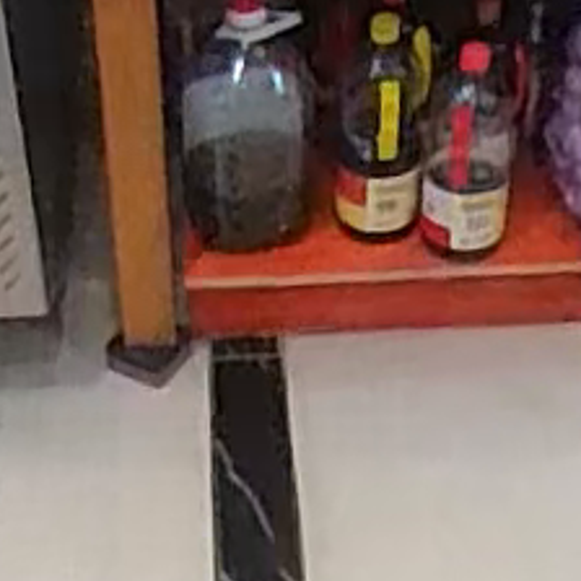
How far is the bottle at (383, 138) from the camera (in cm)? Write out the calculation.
Edges: (383, 9), (374, 240)
Real size: about 29.6 cm
Size in the image = sqrt((383 - 374)^2 + (240 - 9)^2) = 231 px
Focal length: about 1510 px
Depth = focal length * real size / size in the image = 1510 * 29.6 / 231 = 193.5 cm
